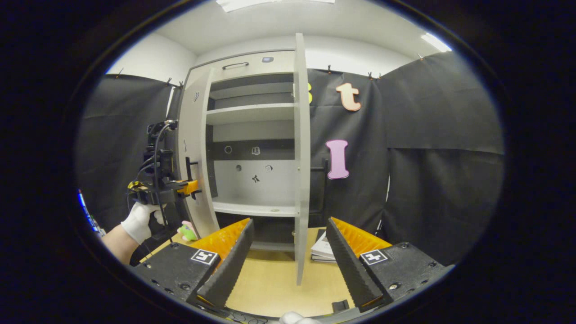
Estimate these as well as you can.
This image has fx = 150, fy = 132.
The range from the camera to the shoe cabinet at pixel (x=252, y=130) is 807 mm.
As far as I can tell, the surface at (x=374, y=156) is 1024 mm from the camera.
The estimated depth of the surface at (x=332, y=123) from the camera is 1009 mm.
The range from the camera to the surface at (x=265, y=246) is 649 mm.
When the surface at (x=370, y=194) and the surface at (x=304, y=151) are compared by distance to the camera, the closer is the surface at (x=304, y=151).
